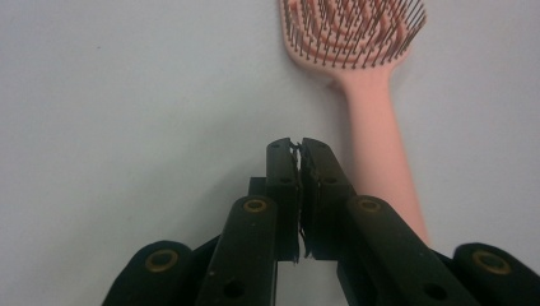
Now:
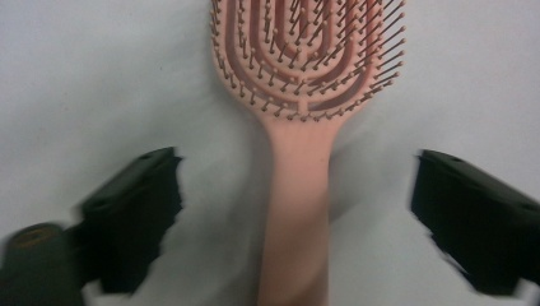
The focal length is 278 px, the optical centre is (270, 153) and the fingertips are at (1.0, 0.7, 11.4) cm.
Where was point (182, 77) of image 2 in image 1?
[265, 67]
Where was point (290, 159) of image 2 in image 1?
[359, 95]
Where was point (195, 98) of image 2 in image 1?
[276, 80]
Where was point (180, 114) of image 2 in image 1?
[267, 92]
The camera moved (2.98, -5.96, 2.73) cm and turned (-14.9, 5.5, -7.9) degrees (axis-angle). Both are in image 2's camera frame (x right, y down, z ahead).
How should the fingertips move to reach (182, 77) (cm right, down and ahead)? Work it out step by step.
Match in image 1: (265, 67)
Lens distortion: small
Without the rotation = (265, 67) rotated by (14.9, -5.5, 7.9) degrees = (255, -24)
Shift in y = -24 - 77 = -101 px
Pixels from centre = -24 - 153 = -177 px
Depth = (focal length * move down - pixels from centre * move ahead) / shift = (278 * (-5.96) - (-177) * 2.73) / (-101) = (-1656.88 - (-483.21)) / (-101) = -1173.67 / (-101) = 11.6 cm
Right of the camera = (x - centre x) * depth / focal length = (182 - 270) * 11.6 / 278 = -3.7 cm
Down from the camera = (y - centre y) * depth / focal length = (77 - 153) * 11.6 / 278 = -3.2 cm
Offset = (right, down, depth) - fingertips = (-3.7, -3.2, 11.6) - (1.0, 0.7, 11.4) = (-4.7, -3.9, 0.2) cm
Between the fingers? no
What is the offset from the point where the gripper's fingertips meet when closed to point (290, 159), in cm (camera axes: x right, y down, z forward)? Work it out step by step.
Match in image 1: (359, 95)
Lens distortion: small
Without the rotation = (359, 95) rotated by (14.9, -5.5, 7.9) degrees = (349, 29)
Shift in y = 29 - 159 = -130 px
Pixels from centre = 29 - 153 = -124 px
Depth = (focal length * move down - pixels from centre * move ahead) / shift = (278 * (-5.96) - (-124) * 2.73) / (-130) = (-1656.88 - (-338.52)) / (-130) = -1318.36 / (-130) = 10.1 cm
Right of the camera = (x - centre x) * depth / focal length = (290 - 270) * 10.1 / 278 = 0.7 cm
Down from the camera = (y - centre y) * depth / focal length = (159 - 153) * 10.1 / 278 = 0.2 cm
Offset = (right, down, depth) - fingertips = (0.7, 0.2, 10.1) - (1.0, 0.7, 11.4) = (-0.3, -0.5, -1.3) cm
Between the fingers? yes
